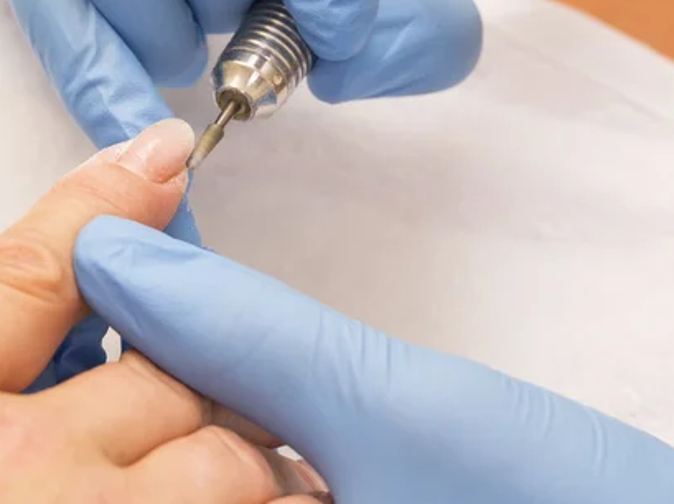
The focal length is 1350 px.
**Width across the metal drill bit, please.**
approximately 0.3 centimeters

**Range to the metal drill bit?**
approximately 21.1 centimeters

